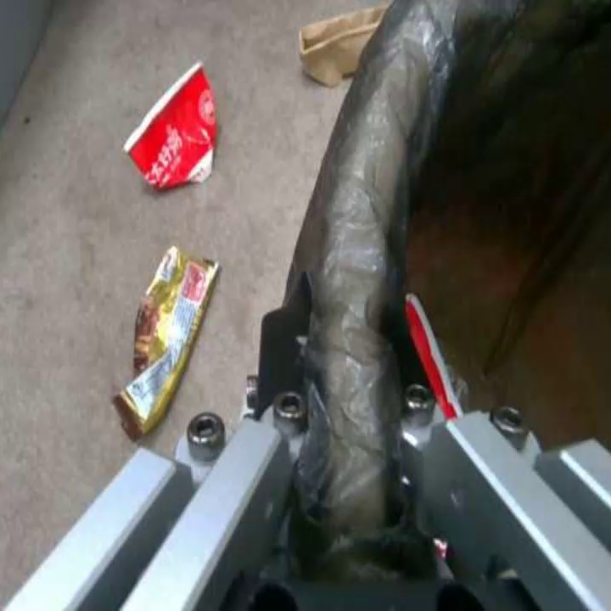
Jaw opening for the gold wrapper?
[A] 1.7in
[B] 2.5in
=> B
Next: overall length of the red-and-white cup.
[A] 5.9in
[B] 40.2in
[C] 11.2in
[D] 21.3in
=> A
